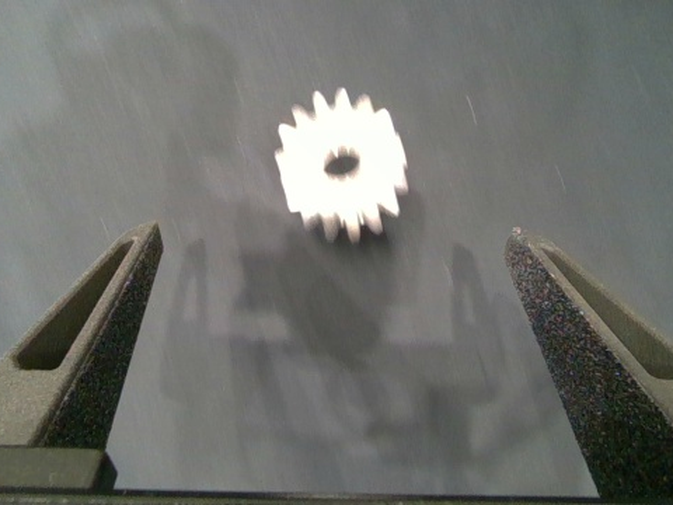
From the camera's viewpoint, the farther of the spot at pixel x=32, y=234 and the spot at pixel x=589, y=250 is the spot at pixel x=589, y=250.
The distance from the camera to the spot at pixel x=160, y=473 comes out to 17.2 cm.
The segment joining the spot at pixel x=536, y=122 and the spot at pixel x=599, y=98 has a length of 2.7 cm.
